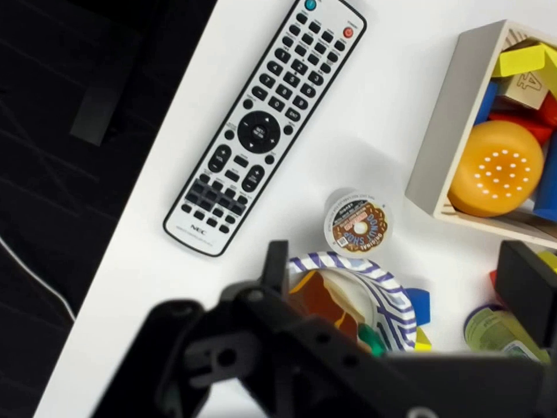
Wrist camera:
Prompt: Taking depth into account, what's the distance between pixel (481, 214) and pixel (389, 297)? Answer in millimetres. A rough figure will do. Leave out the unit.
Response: 92

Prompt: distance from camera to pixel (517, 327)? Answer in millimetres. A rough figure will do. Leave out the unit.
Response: 324

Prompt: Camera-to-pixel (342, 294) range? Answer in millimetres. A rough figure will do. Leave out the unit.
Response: 319

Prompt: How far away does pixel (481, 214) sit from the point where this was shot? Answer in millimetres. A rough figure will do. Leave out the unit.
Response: 305

